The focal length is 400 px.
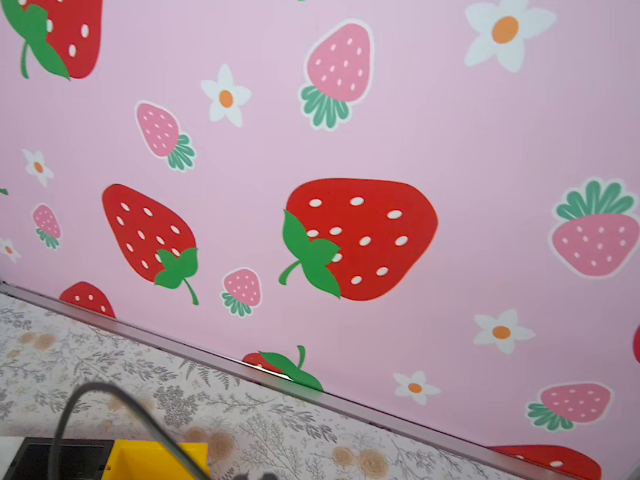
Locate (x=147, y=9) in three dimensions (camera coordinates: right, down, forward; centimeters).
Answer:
(-19.5, -24.0, 43.7)

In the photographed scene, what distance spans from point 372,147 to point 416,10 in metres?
0.12

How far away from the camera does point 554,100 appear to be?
380 mm

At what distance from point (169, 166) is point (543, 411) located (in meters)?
0.57

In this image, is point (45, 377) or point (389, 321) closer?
point (389, 321)

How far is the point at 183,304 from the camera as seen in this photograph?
2.170 feet

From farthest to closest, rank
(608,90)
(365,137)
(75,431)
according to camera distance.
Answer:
(75,431), (365,137), (608,90)

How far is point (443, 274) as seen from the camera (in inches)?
19.35

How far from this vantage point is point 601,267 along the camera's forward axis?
1.435 feet

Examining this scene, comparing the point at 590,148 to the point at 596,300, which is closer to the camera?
the point at 590,148

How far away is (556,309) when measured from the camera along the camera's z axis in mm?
472

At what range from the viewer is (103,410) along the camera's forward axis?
22.31 inches

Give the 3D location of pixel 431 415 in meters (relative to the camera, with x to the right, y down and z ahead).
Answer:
(0.160, 0.246, 0.604)

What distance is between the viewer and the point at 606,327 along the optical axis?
46.6 cm

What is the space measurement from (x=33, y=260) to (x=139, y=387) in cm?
37.7

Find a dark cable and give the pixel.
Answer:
(54, 467)

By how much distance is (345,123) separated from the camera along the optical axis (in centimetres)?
43.9

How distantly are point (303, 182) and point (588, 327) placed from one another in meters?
0.34
